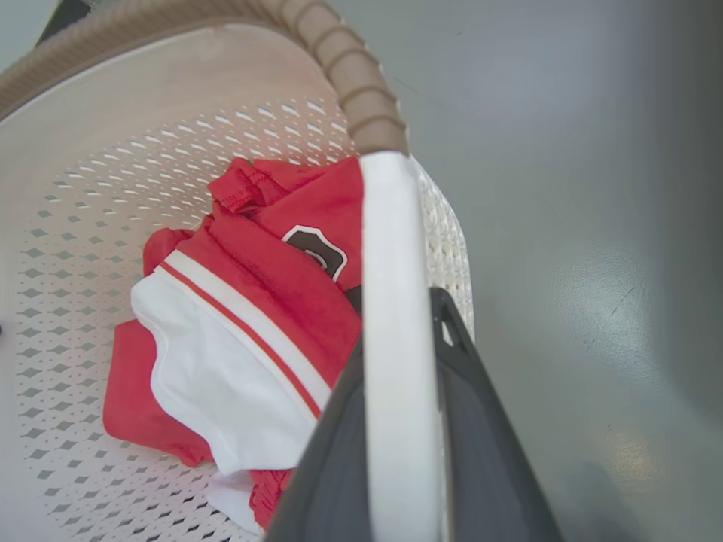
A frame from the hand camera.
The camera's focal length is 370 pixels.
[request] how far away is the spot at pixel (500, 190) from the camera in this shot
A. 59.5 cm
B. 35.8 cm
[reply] B
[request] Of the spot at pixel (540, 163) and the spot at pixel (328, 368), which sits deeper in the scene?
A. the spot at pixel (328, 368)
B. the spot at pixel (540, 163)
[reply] B
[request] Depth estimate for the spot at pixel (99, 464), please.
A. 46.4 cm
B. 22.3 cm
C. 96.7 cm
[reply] B
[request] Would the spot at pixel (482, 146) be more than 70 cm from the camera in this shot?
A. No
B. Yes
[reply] A
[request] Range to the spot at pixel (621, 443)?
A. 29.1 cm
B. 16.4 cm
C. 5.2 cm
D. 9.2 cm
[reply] A
